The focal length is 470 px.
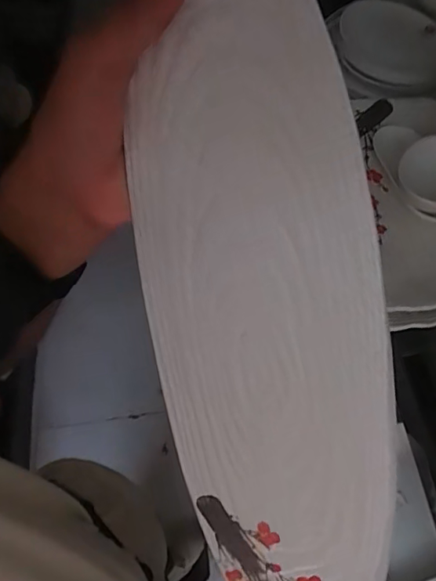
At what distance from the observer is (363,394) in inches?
8.92

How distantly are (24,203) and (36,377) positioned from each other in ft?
4.627

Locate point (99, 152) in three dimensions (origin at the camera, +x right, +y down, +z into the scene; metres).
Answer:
(-0.055, -0.065, 0.228)

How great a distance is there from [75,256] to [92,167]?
64mm

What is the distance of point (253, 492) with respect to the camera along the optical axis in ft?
0.902

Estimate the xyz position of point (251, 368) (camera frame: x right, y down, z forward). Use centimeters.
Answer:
(1.8, 4.1, 25.0)

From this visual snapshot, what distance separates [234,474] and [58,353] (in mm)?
1343

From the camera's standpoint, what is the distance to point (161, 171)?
23.3cm

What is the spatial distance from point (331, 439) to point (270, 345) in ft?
0.196

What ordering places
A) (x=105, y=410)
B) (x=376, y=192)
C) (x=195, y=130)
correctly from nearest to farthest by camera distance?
1. (x=195, y=130)
2. (x=376, y=192)
3. (x=105, y=410)

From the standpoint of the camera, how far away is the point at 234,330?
24.4 cm

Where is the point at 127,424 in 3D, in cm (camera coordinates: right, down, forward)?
(-28.2, 42.3, 151.3)

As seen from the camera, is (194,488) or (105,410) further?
(105,410)

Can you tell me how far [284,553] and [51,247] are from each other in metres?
0.221

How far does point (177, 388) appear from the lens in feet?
0.915

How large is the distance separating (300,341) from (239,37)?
136mm

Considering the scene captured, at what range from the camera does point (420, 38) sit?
722 millimetres

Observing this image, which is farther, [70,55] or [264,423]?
[264,423]

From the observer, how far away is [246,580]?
29.8cm

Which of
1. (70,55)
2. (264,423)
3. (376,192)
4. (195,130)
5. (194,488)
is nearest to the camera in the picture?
(70,55)

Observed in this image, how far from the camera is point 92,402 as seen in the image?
4.985 ft

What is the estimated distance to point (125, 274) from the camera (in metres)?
1.414

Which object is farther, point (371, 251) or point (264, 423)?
point (264, 423)
